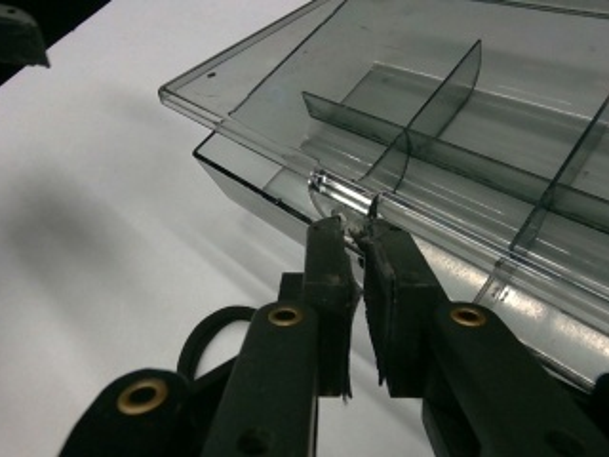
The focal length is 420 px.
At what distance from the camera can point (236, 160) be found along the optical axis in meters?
0.180

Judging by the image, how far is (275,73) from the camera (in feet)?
0.601

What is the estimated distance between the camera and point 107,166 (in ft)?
0.875

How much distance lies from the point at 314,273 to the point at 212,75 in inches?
5.45

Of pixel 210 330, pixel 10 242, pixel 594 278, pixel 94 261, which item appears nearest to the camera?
pixel 594 278

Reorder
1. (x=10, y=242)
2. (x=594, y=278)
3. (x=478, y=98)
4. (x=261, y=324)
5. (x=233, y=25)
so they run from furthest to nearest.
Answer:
(x=233, y=25) → (x=10, y=242) → (x=478, y=98) → (x=594, y=278) → (x=261, y=324)

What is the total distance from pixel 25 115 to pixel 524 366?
1.310ft

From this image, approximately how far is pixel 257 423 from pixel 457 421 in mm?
34

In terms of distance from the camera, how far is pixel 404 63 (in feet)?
0.741

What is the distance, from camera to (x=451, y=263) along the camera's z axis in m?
0.151

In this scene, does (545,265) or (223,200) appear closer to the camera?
(545,265)

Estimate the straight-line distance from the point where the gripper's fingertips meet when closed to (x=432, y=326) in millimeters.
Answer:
46

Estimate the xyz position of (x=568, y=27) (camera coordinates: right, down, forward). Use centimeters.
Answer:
(9.9, -7.6, 15.1)

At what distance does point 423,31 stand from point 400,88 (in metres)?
0.029

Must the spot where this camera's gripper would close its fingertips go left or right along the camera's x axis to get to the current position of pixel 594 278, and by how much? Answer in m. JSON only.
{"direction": "right", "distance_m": 0.087}

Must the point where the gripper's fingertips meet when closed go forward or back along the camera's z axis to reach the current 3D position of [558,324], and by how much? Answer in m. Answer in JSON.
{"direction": "forward", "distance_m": 0.021}

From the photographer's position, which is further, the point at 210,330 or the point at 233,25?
the point at 233,25

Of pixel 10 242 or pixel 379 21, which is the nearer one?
pixel 379 21

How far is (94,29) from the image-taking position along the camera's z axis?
0.390 metres

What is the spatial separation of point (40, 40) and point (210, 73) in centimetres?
8.1

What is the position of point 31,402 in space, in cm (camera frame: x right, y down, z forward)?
(-12.2, 7.8, 18.8)

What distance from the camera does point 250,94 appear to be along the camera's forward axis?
181 mm

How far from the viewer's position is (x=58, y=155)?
0.293m

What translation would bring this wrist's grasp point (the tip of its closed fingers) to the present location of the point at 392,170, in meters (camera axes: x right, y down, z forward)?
(0.025, -0.031, 0.064)

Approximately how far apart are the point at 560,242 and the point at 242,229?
0.135 metres

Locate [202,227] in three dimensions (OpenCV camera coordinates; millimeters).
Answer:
(-51, 0, 211)

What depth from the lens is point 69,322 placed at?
205 mm
